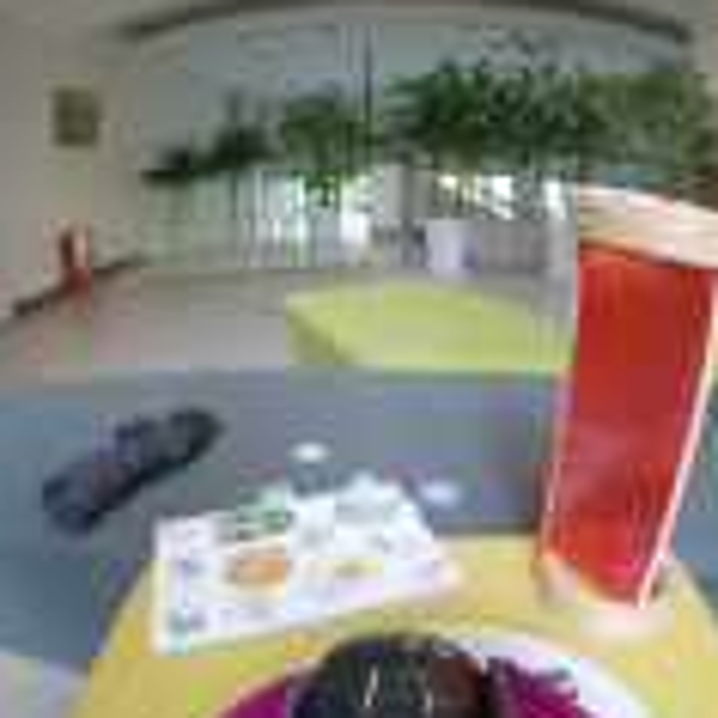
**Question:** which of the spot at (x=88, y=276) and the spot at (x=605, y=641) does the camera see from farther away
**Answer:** the spot at (x=88, y=276)

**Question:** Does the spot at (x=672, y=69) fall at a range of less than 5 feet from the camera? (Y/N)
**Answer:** N

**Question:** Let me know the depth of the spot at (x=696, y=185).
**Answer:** around 12.7 feet

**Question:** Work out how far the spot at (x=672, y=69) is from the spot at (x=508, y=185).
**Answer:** around 6.5 feet

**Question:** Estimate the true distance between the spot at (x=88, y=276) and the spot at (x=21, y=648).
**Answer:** around 16.3 feet

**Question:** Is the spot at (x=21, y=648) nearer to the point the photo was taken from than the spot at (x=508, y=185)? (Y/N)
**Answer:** Y

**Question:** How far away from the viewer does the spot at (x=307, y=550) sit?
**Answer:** around 1.2 feet

